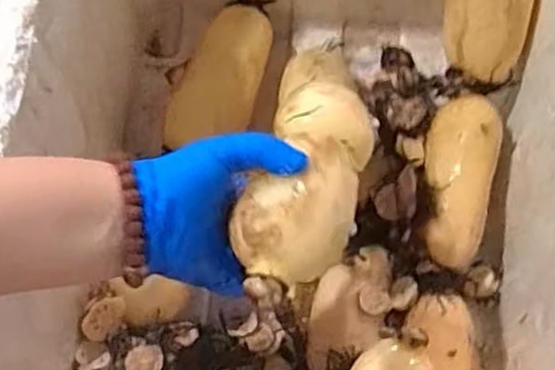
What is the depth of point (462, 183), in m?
0.610
